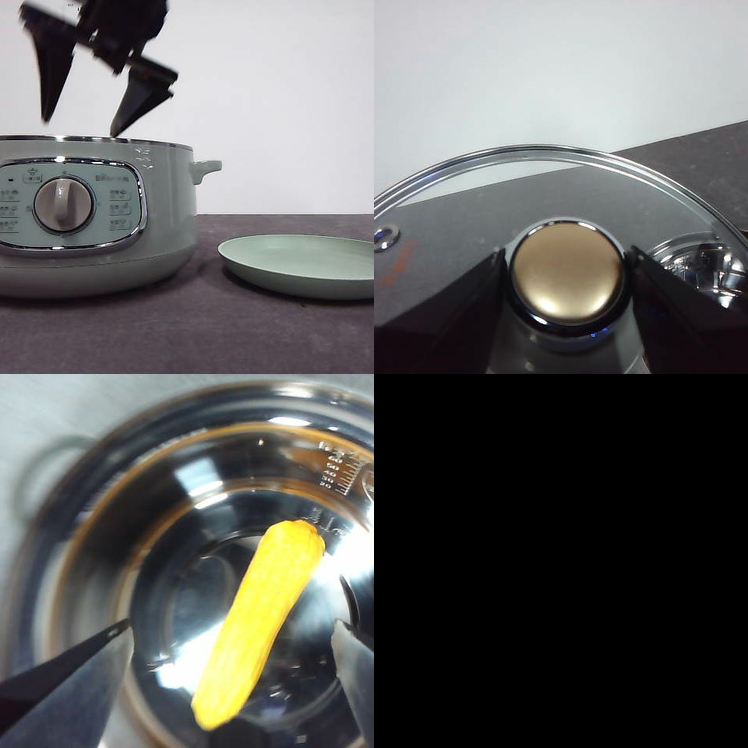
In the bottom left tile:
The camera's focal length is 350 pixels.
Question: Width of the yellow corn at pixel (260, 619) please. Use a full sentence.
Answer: The yellow corn at pixel (260, 619) is approximately 3.0 cm in width.

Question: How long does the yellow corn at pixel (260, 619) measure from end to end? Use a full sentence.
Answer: In the real world, the longest dimension of the yellow corn at pixel (260, 619) is about 13.5 cm.

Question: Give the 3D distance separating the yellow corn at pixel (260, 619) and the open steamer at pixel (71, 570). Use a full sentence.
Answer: Between the yellow corn at pixel (260, 619) and the open steamer at pixel (71, 570), the distance is 10.6 cm.

